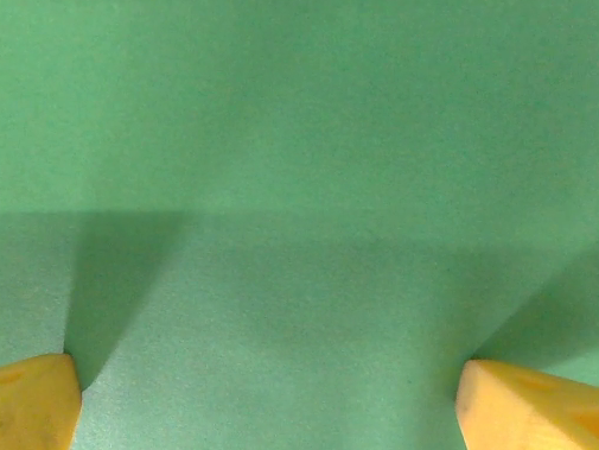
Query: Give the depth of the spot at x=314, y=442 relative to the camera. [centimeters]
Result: 10.2 cm
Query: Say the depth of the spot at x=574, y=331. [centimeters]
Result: 9.0 cm
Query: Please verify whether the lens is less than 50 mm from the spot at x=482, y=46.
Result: no
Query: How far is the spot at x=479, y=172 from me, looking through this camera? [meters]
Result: 0.075 m
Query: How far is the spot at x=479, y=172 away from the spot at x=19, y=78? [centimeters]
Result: 7.1 cm
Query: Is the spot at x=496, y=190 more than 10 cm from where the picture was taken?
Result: no
